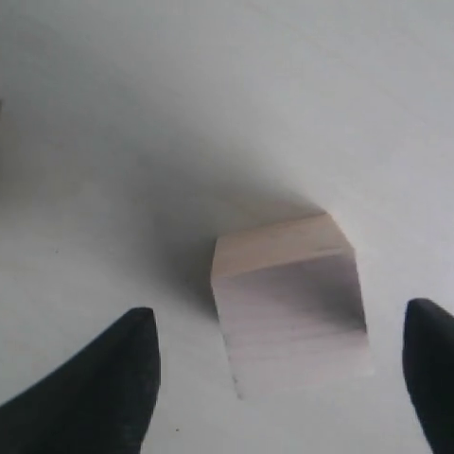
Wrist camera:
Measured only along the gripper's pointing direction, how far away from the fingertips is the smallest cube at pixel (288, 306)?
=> 0.008 metres
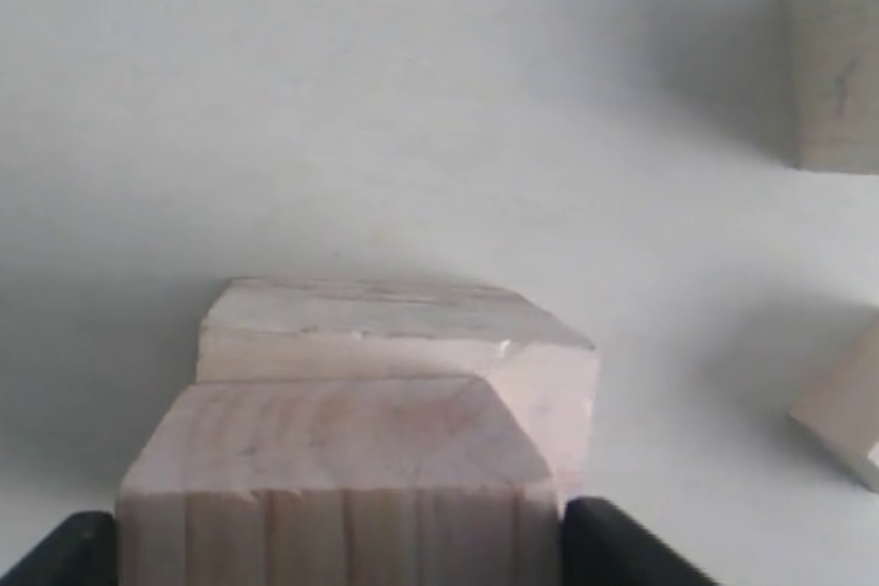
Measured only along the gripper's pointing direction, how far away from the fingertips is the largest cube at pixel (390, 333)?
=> 0.064 metres
